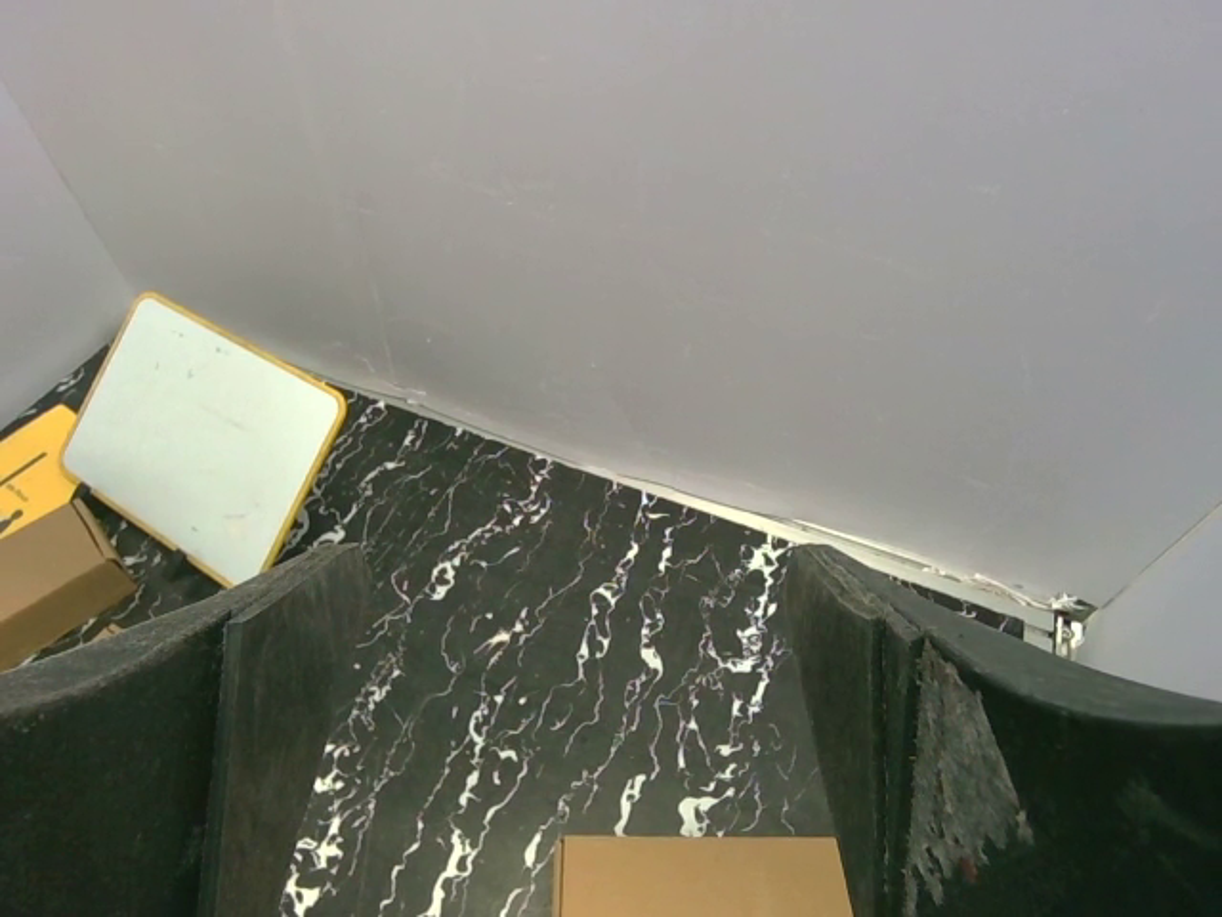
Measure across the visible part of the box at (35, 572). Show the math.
Real size ≈ 10.4 cm
Edges: (13, 535), (69, 629)
Size in the image = √((69 − 13)² + (629 − 535)²) = 109 px
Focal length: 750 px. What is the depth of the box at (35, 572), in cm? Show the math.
Depth = focal length × real size / size in the image = 750 × 10.4 / 109 = 71.6 cm
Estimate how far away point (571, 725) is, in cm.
65.1
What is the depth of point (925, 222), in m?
0.526
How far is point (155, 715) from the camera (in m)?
0.078
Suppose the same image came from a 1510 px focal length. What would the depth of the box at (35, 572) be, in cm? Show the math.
Depth = focal length × real size / size in the image = 1510 × 10.4 / 109 = 144.1 cm
